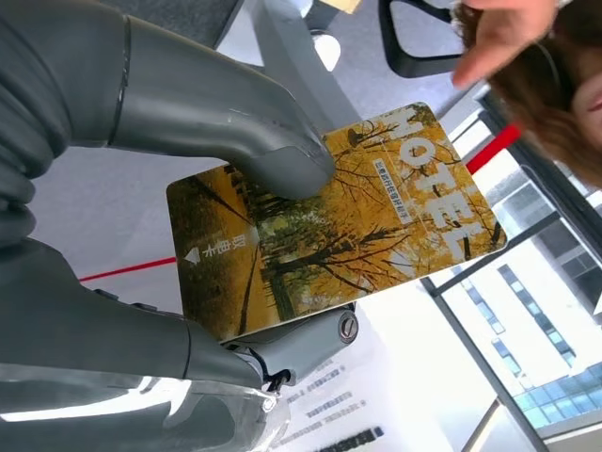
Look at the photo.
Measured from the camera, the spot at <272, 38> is 144 centimeters away.
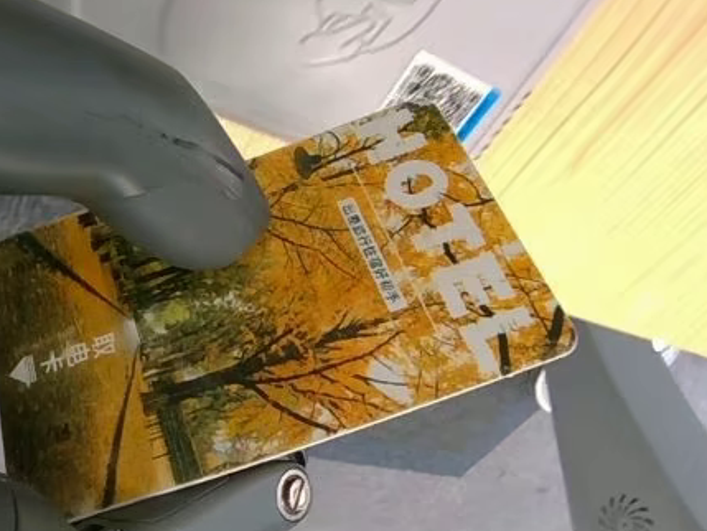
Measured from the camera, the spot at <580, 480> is 126 centimeters away.
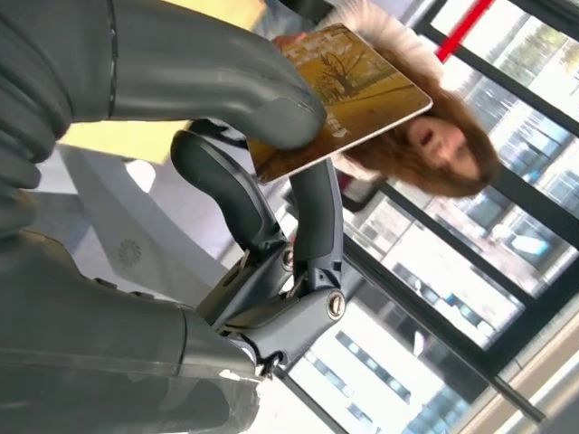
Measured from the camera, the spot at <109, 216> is 143 centimeters away.
